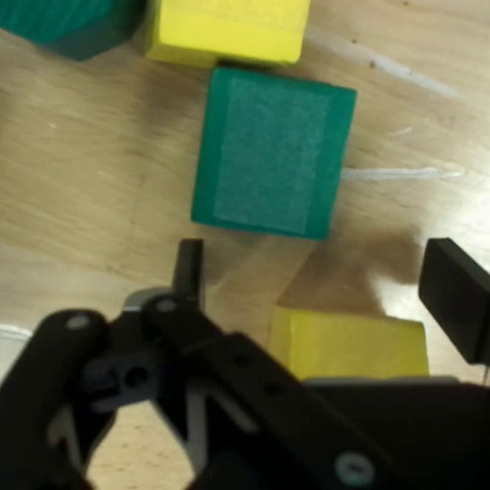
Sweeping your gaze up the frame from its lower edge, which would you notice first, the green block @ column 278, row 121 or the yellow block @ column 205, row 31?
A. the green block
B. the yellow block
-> A. the green block
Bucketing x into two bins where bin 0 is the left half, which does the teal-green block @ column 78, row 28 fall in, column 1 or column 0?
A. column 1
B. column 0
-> B. column 0
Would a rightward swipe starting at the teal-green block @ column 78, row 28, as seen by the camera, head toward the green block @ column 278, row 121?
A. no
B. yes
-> B. yes
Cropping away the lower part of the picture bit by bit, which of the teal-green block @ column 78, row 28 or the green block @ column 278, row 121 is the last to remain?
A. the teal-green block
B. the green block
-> A. the teal-green block
